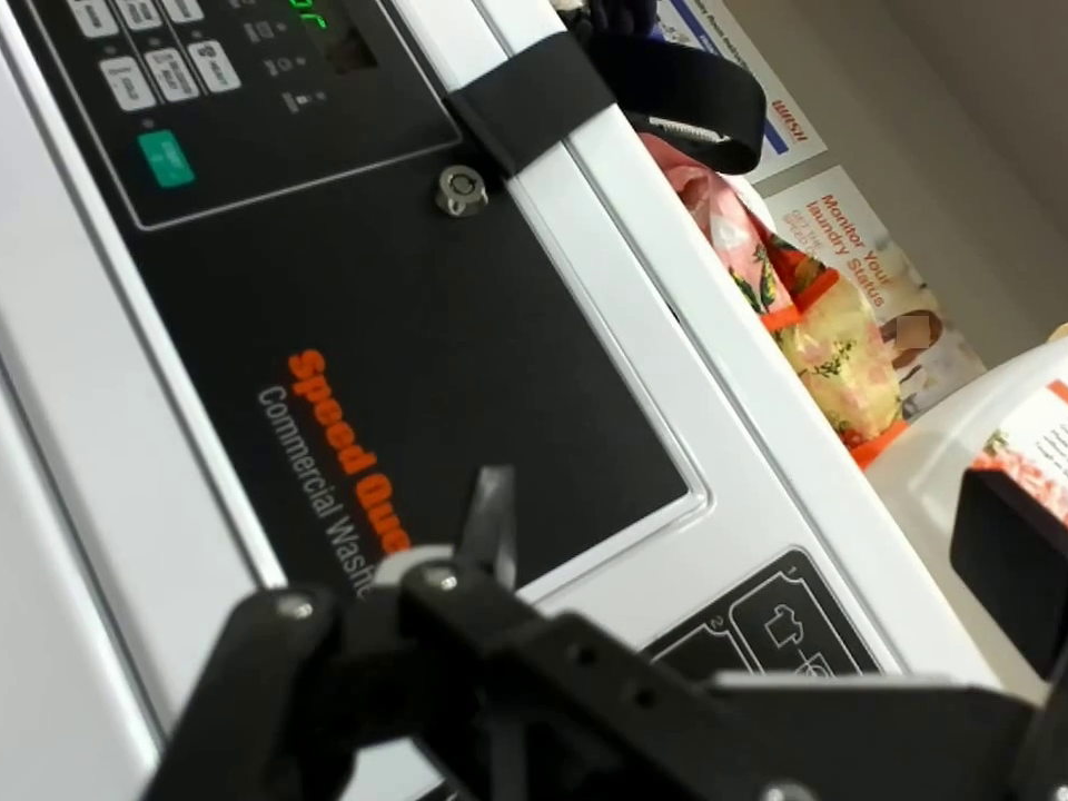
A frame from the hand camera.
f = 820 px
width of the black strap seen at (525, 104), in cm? 4.1cm
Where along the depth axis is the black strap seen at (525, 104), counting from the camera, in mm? 337mm
